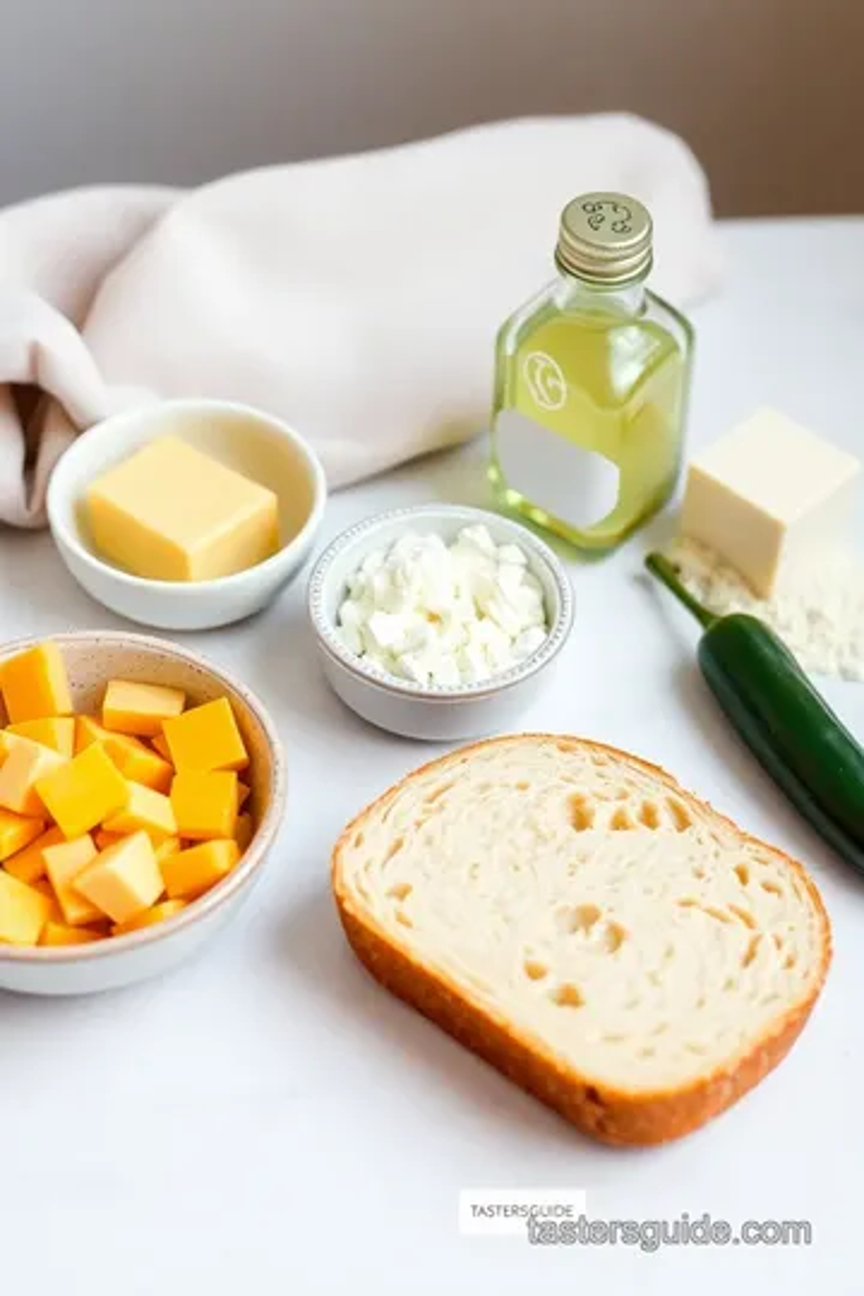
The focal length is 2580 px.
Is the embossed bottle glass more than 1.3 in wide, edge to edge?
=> Yep
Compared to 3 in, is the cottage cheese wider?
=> Nope
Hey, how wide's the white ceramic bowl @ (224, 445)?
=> 3.6 in
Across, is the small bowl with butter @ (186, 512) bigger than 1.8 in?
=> Yep
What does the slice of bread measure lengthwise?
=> 5.5 in
